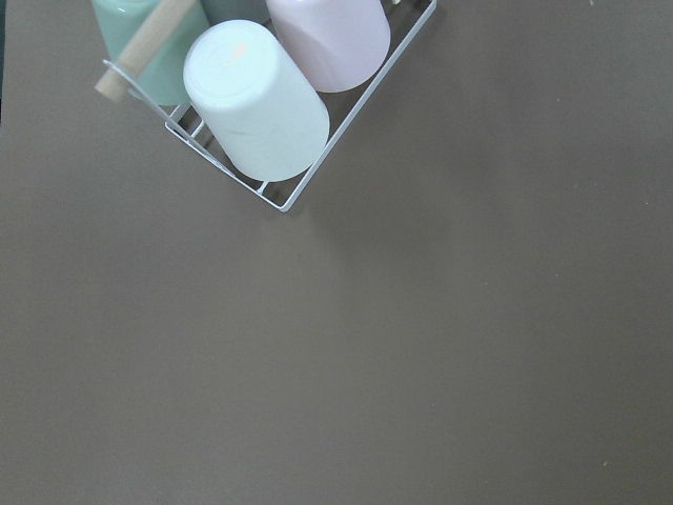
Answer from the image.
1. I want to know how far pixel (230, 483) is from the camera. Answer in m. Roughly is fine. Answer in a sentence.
Pixel (230, 483) sits about 0.39 m away.
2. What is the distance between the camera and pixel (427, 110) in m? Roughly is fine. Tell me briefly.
0.41 m or so.
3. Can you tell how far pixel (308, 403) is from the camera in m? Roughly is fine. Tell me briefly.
0.39 m or so.
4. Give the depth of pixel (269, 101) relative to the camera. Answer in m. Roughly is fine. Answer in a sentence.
The depth is 0.27 m.
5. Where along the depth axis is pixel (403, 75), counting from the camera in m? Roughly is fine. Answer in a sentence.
It's 0.42 m away.
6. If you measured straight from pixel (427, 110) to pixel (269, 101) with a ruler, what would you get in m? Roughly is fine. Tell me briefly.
Looks like 0.19 m.
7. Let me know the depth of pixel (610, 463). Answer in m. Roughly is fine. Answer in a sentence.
It's about 0.37 m away.
